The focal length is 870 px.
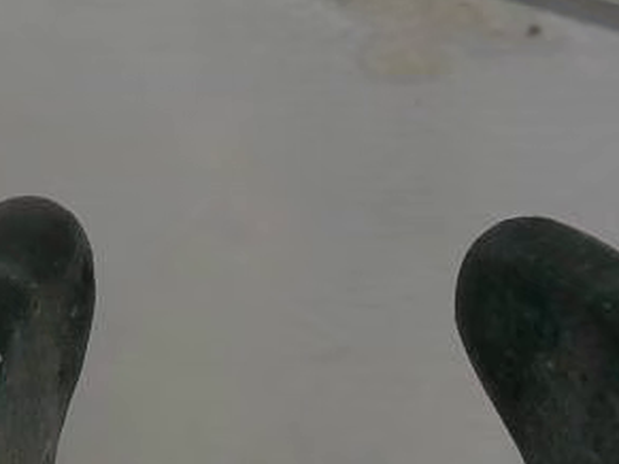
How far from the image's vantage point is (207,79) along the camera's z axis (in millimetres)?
380

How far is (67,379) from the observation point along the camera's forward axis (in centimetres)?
9.1

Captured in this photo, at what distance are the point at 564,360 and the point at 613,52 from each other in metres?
0.302

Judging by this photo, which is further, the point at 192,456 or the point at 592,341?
the point at 192,456

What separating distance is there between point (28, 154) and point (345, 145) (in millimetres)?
154

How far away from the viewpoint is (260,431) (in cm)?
46.6

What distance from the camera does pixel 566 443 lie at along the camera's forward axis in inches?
3.27

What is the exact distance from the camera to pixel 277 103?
15.03 inches

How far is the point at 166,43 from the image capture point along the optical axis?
1.228 ft

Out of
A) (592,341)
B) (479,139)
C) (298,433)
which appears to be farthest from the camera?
(298,433)

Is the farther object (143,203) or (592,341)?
(143,203)

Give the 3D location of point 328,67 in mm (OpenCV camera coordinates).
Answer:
(8, -71, 371)

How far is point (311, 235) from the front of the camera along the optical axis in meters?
0.410

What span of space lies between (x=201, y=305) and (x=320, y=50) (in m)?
0.146

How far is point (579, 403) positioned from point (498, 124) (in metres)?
0.308

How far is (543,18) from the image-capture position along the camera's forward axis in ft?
1.155

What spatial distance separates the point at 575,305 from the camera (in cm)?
8.3

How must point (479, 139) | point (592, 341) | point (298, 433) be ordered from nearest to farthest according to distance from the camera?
point (592, 341) < point (479, 139) < point (298, 433)

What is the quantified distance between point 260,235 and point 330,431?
0.118 m

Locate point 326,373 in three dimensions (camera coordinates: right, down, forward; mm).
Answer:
(8, 71, 445)

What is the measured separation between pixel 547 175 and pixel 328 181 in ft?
0.312

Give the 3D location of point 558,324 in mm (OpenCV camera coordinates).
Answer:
(23, 9, 85)
